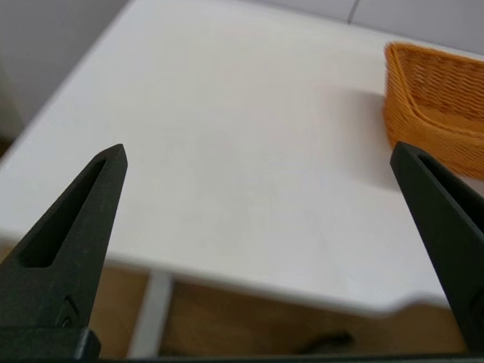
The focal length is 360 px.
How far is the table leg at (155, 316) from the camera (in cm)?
97.3
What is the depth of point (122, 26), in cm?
56.3
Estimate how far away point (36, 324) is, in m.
0.062
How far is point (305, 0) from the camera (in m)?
0.700
